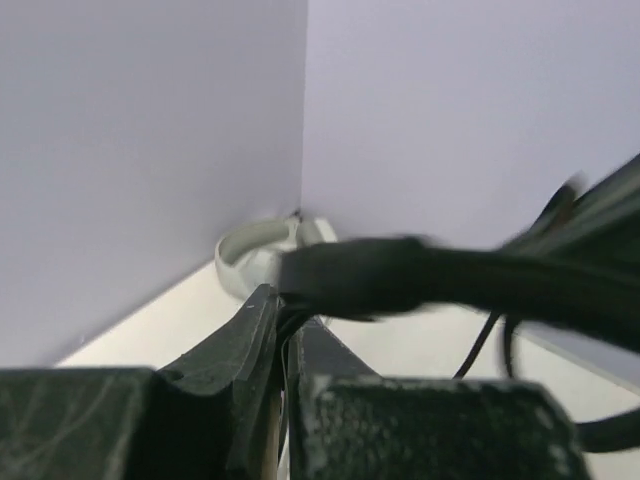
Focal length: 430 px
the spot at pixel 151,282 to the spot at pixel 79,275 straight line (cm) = 12.1
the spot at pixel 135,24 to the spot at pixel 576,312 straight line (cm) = 50.7
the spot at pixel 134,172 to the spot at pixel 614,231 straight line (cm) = 53.5
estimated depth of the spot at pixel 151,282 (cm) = 64.3
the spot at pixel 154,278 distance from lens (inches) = 25.4
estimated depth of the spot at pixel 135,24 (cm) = 46.2
